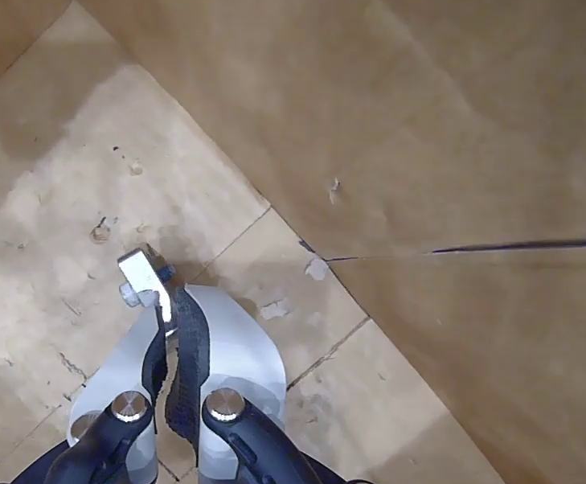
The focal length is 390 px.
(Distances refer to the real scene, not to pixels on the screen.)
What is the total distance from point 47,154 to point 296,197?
0.334 ft

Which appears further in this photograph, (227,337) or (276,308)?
(276,308)

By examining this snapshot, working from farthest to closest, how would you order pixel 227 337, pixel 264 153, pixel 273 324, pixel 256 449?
1. pixel 273 324
2. pixel 264 153
3. pixel 227 337
4. pixel 256 449

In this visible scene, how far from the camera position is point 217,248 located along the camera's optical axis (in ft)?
0.523

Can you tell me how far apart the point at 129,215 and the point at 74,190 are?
0.081 ft

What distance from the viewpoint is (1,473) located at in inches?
5.25

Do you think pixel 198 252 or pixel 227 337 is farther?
pixel 198 252

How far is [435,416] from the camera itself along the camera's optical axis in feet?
0.578

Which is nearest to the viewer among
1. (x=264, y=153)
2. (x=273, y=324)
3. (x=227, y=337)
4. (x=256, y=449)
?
(x=256, y=449)

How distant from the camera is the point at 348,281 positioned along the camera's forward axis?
15.8 centimetres

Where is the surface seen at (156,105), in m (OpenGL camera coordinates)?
(-0.056, 0.055, -0.156)

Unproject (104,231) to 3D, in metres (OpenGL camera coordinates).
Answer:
(-0.078, 0.005, -0.150)

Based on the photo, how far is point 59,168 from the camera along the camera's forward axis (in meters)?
0.146

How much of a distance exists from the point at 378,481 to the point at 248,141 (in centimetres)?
15.5

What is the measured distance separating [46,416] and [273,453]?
0.419ft

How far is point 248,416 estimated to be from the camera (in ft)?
0.248

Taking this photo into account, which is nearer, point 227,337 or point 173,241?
point 227,337

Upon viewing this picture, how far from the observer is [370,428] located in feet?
0.554

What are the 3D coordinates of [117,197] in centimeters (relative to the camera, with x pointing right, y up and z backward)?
(-7.2, 1.9, -15.2)

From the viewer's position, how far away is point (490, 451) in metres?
0.170

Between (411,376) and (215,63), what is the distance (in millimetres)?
144

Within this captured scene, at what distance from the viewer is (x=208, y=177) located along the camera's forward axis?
0.523 ft

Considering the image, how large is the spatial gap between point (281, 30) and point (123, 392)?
0.082 m
